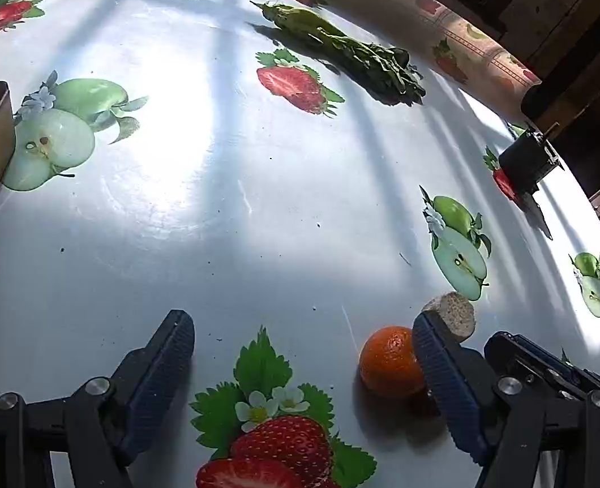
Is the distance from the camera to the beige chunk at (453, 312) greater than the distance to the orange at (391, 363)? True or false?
true
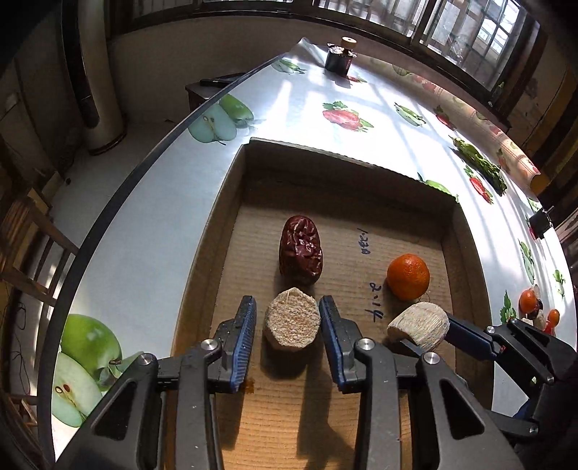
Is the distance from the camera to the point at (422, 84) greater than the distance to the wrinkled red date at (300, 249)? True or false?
true
